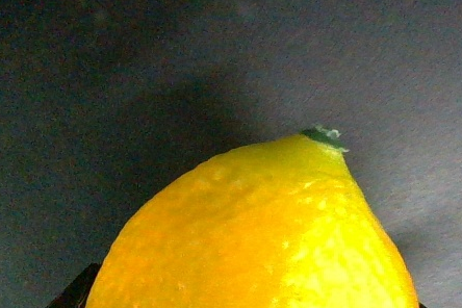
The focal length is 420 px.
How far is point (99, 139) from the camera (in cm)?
13.0
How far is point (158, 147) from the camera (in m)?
0.128
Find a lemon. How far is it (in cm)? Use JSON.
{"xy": [248, 297], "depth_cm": 5.8}
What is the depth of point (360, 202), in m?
0.071
